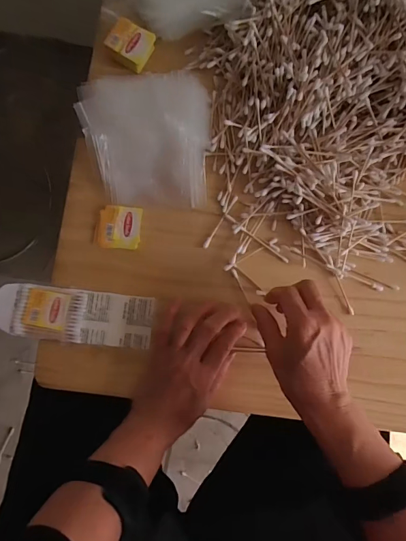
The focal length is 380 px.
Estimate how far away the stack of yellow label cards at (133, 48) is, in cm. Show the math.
Edge pixels: (109, 32), (150, 56)
Physical size ≈ 5.7 cm
Apparent size = √((150 - 109)² + (56 - 32)²) = 48 px
Distance = focal length · physical size / apparent size = 380 · 5.7 / 48 = 45.1 cm
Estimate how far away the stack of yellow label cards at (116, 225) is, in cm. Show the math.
Edge pixels: (95, 228), (141, 228)
Physical size ≈ 5.2 cm
Apparent size = 141 - 95 = 46 px
Distance = focal length · physical size / apparent size = 380 · 5.2 / 46 = 43.0 cm
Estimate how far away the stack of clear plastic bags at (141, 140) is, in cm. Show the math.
Edge pixels: (73, 106), (210, 107)
Physical size ≈ 15.4 cm
Apparent size = √((210 - 73)² + (107 - 106)²) = 137 px
Distance = focal length · physical size / apparent size = 380 · 15.4 / 137 = 42.7 cm
